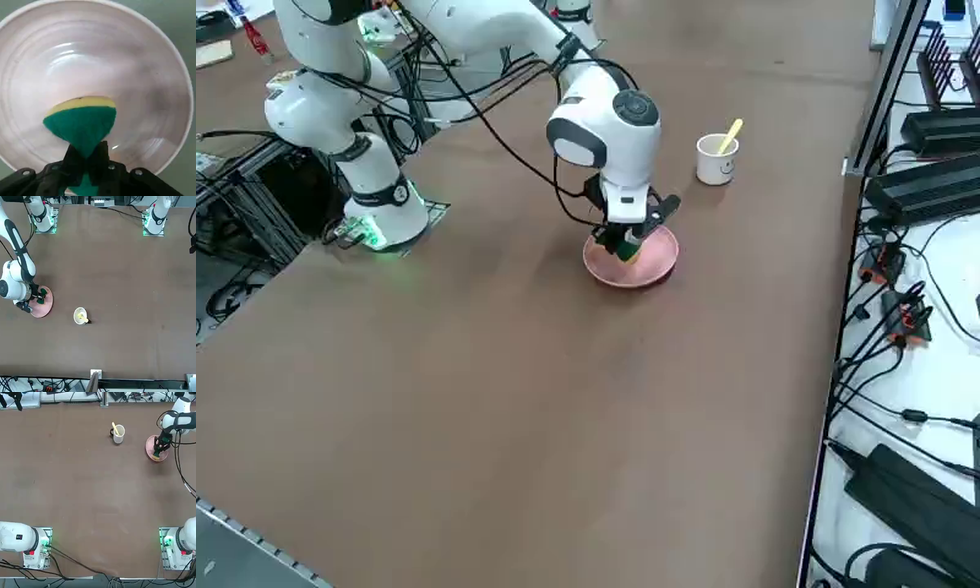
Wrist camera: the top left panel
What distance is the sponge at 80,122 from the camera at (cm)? 13.8cm
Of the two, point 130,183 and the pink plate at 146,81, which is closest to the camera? point 130,183
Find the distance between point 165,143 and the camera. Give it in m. 0.156m
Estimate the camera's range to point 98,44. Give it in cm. 13.8cm
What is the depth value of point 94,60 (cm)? 14.5cm
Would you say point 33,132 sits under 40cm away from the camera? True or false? true
